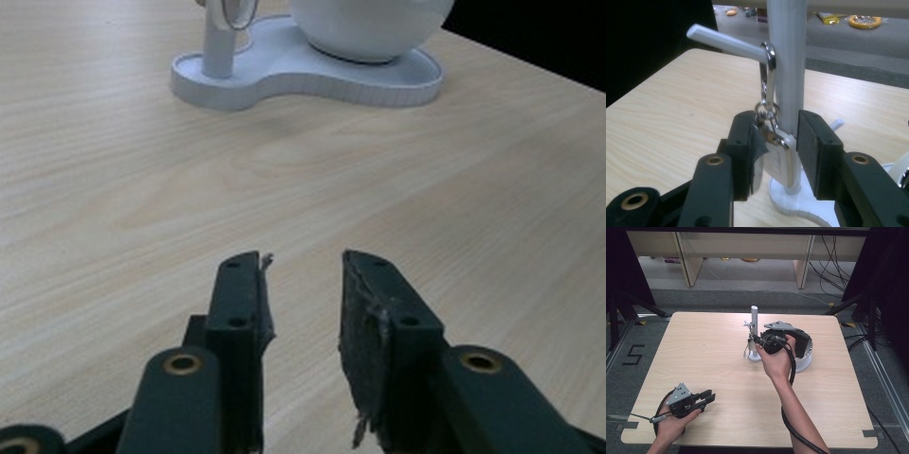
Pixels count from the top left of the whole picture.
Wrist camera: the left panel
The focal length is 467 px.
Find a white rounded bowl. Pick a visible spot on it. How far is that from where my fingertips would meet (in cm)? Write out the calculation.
Where the fingertips would meet: at (305, 287), depth ~ 11.4 cm
White rounded bowl: at (369, 24), depth ~ 32.6 cm
Ahead = object depth - fingertip depth = 32.6 - 11.4 = 21.2 cm
Right of the fingertips ~ 6.4 cm
Down from the fingertips ~ -17.2 cm
Total distance = sqrt(ahead**2 + right**2 + down**2) = sqrt(21.2**2 + 6.4**2 + (-17.2)**2) = 28.0 cm
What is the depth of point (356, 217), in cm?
23.0
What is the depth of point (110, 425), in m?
0.070
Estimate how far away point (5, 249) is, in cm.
17.2
